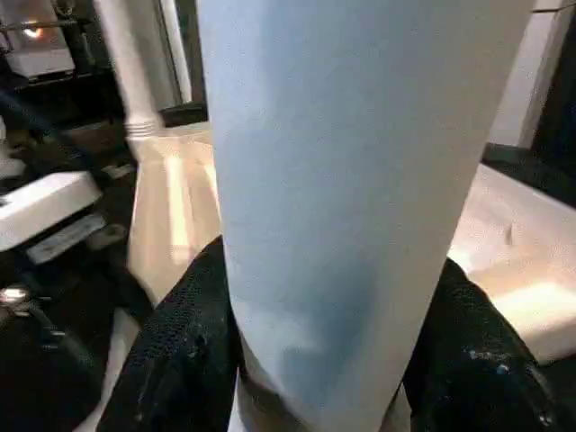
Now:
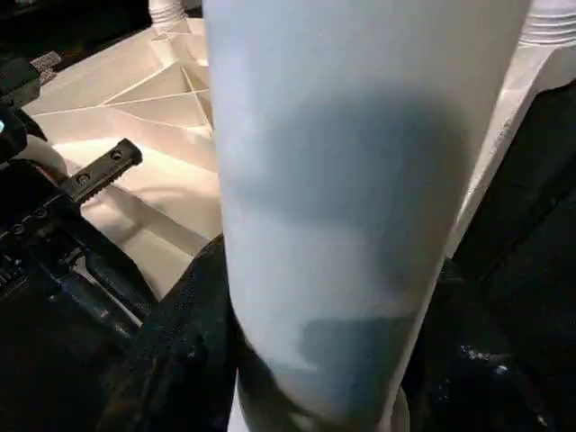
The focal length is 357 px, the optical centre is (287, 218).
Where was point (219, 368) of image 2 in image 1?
on the gripper
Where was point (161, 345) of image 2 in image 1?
on the gripper
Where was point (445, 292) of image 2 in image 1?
on the gripper
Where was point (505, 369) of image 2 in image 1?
on the gripper
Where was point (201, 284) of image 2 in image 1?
on the gripper
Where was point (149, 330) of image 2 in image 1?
on the gripper
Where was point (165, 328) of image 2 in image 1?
on the gripper
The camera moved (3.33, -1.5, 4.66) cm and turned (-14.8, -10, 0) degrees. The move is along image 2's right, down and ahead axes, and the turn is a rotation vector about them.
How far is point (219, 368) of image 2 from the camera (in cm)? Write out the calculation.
Match in image 1: it moves with the camera, so can't triangulate
Depth by eye ≈ 7.1 cm
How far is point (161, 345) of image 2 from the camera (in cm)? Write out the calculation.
Match in image 1: it moves with the camera, so can't triangulate
Depth by eye ≈ 6.4 cm
